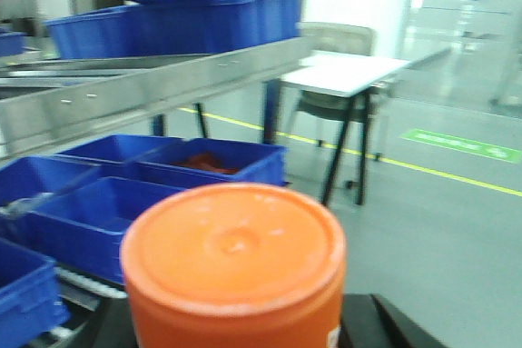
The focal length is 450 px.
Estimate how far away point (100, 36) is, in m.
1.594
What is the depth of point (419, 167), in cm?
289.5
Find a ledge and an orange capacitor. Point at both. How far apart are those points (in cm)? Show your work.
Ledge: at (125, 95), depth ≈ 88.9 cm
Orange capacitor: at (235, 299), depth ≈ 7.5 cm
Difference across the image ≈ 31.4 cm
Depth difference = 88.9 - 7.5 = 81.4 cm
Total distance = √(difference across the image² + depth difference²) = √(31.4² + 81.4²) = 87.2 cm
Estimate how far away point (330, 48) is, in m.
2.333
